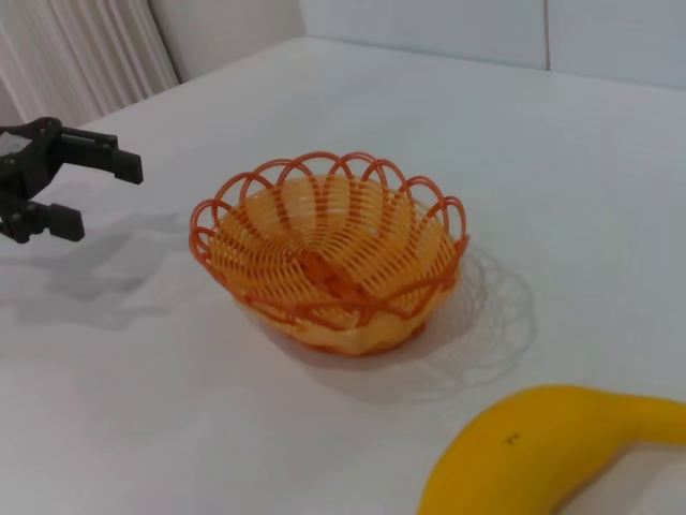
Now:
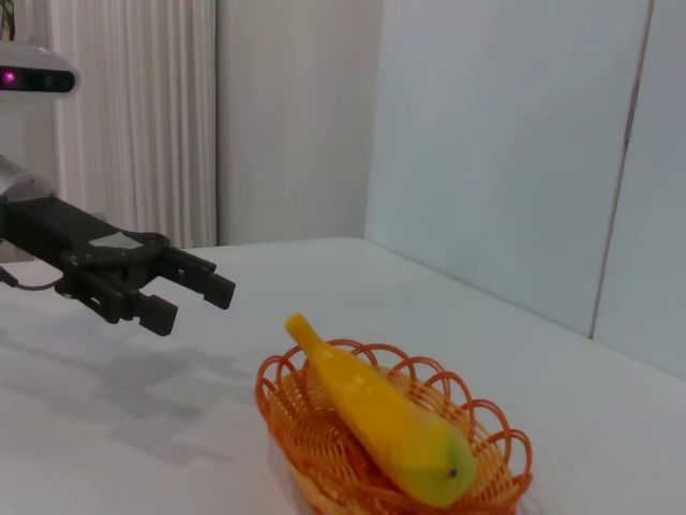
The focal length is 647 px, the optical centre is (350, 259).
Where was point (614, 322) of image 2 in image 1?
[566, 43]
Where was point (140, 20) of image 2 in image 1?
out of view
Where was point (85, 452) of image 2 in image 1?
[40, 349]
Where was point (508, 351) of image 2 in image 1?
[457, 113]
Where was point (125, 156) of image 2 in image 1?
[44, 26]
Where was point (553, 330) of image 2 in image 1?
[506, 74]
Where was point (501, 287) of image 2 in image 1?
[447, 43]
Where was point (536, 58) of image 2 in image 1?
out of view
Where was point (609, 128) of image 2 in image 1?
out of view
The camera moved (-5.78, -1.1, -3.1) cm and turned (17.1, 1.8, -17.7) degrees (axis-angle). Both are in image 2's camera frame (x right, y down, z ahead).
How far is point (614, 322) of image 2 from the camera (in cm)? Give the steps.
Same point in image 1: (566, 43)
Lens distortion: small
Corrected for the turn = (566, 43) rotated by (-17.1, -1.8, 17.7) degrees = (560, 310)
Disparity in x = 560 - 614 = -54 px
Pixels from centre = 560 - 350 = 210 px
Depth = (focal length * move right - pixels from centre * move ahead) / disparity = (647 * (-5.78) - 210 * (-3.1)) / (-54) = (-3739.66 - (-651)) / (-54) = -3088.66 / (-54) = 57.2 cm
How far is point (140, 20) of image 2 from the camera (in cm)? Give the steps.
Same point in image 1: out of view, so can't triangulate
Estimated depth ~ 144.1 cm
